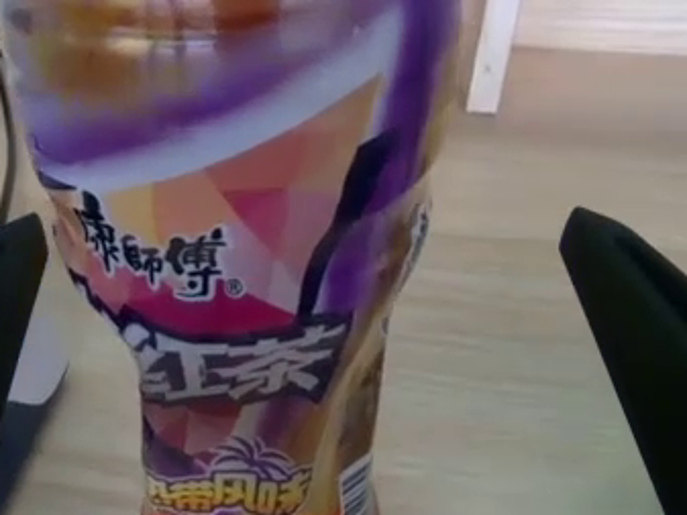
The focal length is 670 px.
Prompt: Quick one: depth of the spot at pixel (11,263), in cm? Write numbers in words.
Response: Ten centimetres.

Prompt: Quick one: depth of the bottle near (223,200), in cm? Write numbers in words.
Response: Eight centimetres.

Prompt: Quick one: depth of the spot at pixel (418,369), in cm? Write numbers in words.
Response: Twenty-six centimetres.

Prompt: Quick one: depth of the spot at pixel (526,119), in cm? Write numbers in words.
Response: Forty-one centimetres.

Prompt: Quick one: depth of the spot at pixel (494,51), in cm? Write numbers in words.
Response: Thirty-nine centimetres.

